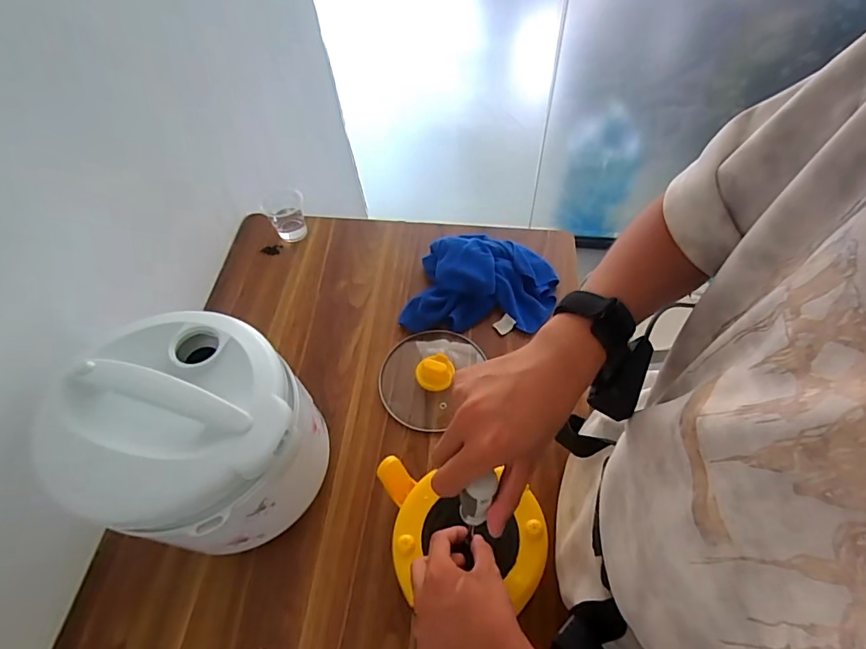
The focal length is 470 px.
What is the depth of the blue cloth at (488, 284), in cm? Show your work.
Edge pixels: (408, 301), (556, 304)
Physical size ≈ 24.3 cm
Size in pixels = √((556 - 408)² + (304 - 301)²) = 148 px
Distance = focal length × physical size / size in pixels = 470 × 24.3 / 148 = 77.2 cm
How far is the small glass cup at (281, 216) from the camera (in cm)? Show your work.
Edge pixels: (287, 189), (287, 243)
Physical size ≈ 9.7 cm
Size in pixels = 243 - 189 = 54 px
Distance = focal length × physical size / size in pixels = 470 × 9.7 / 54 = 84.4 cm
